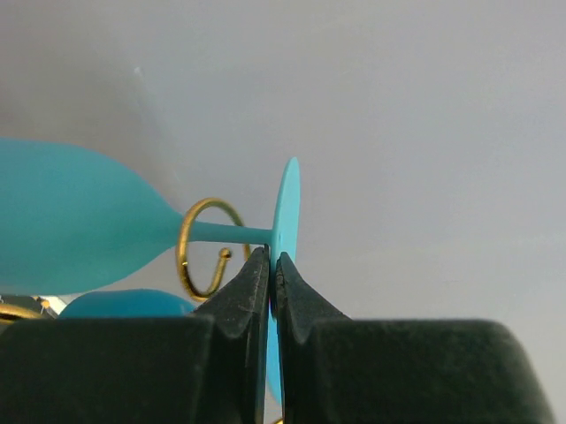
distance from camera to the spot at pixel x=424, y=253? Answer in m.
0.293 meters.

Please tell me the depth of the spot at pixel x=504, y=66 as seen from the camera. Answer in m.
0.200 meters.

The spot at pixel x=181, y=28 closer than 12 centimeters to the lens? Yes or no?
No.

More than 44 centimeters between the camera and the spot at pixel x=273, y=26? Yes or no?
No.

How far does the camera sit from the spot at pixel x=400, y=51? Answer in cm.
20.6 centimeters.

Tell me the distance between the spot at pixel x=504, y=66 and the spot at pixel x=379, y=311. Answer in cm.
23.7 centimeters.

